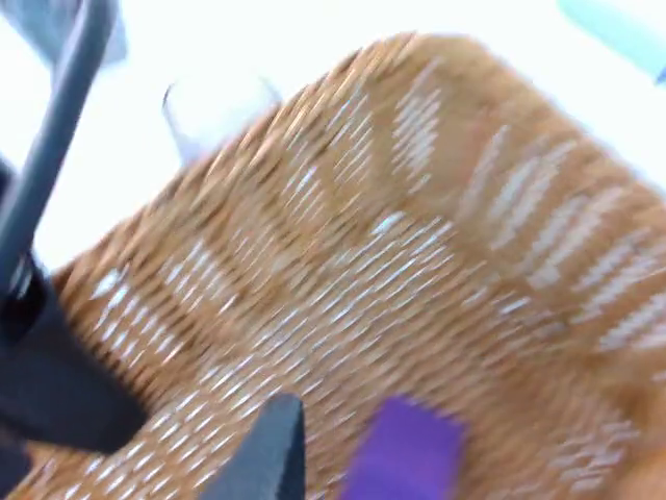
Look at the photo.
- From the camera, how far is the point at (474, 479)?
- That's 0.355 metres.
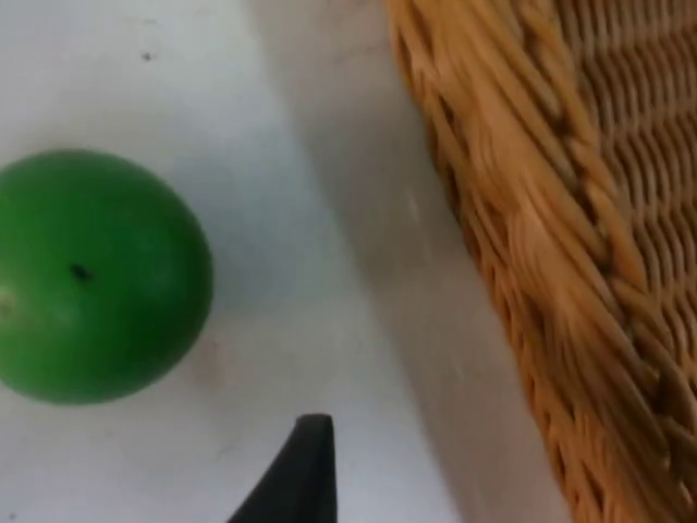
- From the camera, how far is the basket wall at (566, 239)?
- That's 0.131 metres.
